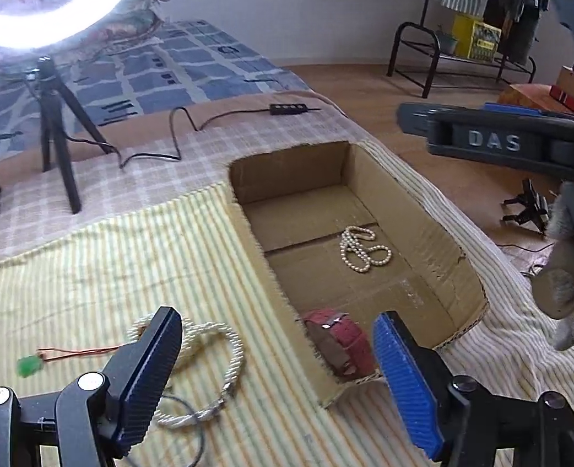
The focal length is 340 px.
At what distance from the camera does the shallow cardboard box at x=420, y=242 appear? about 13.3 in
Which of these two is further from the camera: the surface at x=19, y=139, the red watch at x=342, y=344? the surface at x=19, y=139
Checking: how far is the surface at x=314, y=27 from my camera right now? about 65.2 in
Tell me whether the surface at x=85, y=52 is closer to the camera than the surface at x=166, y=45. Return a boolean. true
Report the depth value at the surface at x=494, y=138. about 4.4 in
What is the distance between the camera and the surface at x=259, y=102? about 24.2 in
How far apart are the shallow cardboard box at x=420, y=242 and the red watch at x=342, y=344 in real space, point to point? about 6.6 in
